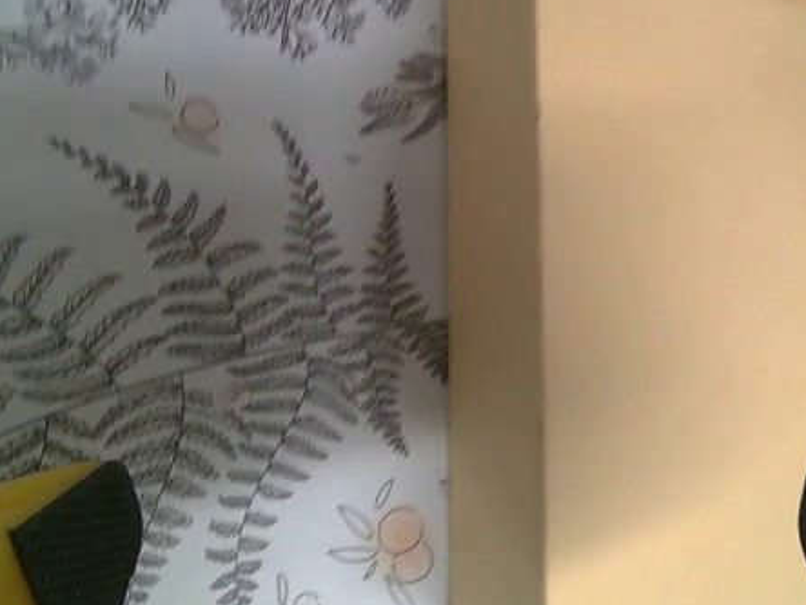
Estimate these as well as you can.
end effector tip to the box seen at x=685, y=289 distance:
0.072 metres
